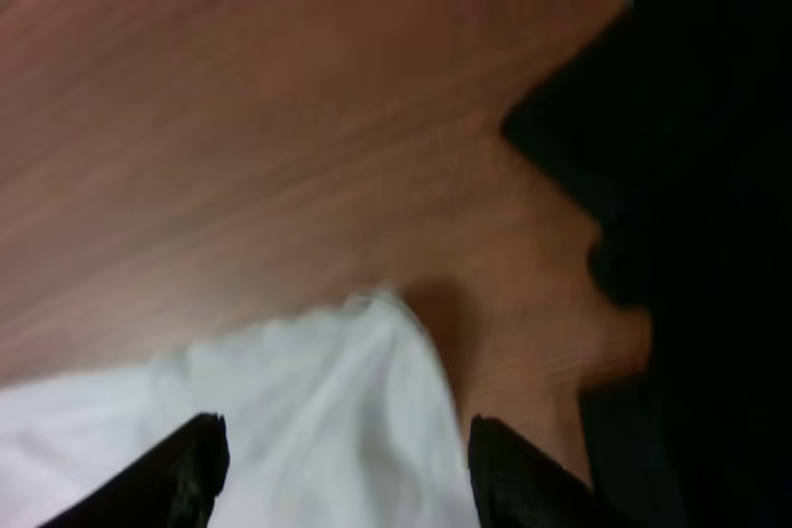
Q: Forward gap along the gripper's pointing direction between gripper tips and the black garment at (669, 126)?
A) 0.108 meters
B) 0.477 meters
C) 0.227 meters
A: A
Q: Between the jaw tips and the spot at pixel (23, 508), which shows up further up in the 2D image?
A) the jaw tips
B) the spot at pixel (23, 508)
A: A
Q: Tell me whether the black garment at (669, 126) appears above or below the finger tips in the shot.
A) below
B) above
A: B
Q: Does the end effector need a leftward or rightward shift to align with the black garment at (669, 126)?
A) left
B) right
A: B
